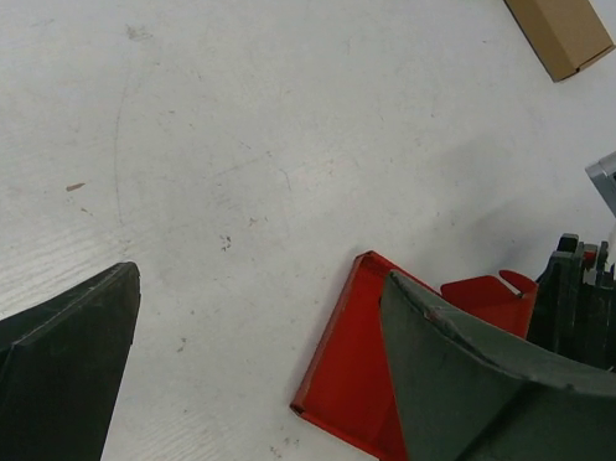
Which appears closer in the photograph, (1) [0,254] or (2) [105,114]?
(1) [0,254]

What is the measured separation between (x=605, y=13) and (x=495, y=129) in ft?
0.901

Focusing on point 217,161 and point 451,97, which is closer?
point 217,161

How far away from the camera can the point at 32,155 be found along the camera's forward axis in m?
0.310

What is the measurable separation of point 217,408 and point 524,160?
1.252ft

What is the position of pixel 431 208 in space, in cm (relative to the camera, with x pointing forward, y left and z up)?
(44.2, -11.0, 1.9)

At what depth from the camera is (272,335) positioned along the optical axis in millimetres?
356

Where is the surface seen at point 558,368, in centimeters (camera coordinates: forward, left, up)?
(7.9, -3.9, -2.2)

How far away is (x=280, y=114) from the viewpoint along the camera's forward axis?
0.396 meters

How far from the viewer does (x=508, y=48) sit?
0.529 metres

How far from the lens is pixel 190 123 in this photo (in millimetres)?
362

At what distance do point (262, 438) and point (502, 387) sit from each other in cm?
30.0

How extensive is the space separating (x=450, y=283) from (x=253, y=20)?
273 millimetres

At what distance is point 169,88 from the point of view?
360 mm

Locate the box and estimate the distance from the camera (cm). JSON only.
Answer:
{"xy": [351, 366], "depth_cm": 37.7}

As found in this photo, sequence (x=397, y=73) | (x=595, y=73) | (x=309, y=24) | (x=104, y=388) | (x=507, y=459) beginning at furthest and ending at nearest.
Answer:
(x=595, y=73)
(x=397, y=73)
(x=309, y=24)
(x=104, y=388)
(x=507, y=459)

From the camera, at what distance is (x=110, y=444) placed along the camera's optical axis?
29.8cm

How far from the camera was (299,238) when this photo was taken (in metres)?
0.381
